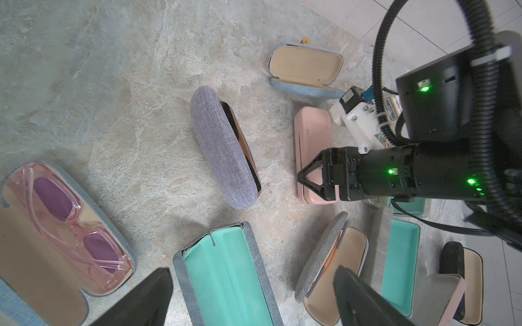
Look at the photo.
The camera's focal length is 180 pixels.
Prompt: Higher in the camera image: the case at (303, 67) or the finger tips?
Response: The case at (303, 67).

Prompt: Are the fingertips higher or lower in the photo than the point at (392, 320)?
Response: Higher.

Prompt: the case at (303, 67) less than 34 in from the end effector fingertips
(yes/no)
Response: Yes.

